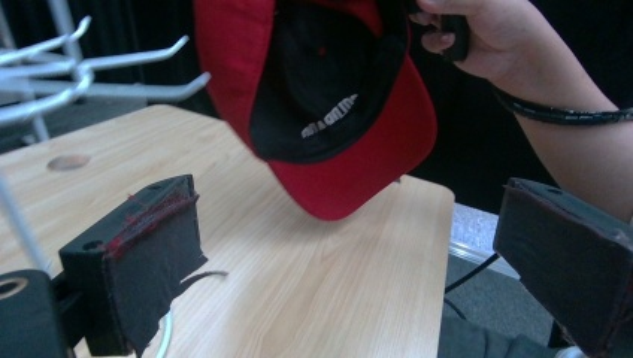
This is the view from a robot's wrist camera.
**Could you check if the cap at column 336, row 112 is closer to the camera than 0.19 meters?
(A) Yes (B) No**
(B) No

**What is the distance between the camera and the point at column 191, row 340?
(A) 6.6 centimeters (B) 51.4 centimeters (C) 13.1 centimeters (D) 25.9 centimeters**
(D) 25.9 centimeters

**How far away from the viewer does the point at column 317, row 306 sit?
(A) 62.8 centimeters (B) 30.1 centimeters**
(B) 30.1 centimeters

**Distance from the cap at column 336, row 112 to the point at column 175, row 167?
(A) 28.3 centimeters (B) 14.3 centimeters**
(A) 28.3 centimeters

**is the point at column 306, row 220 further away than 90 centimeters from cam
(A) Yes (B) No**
(B) No

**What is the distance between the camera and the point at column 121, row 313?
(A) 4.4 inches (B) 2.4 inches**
(B) 2.4 inches

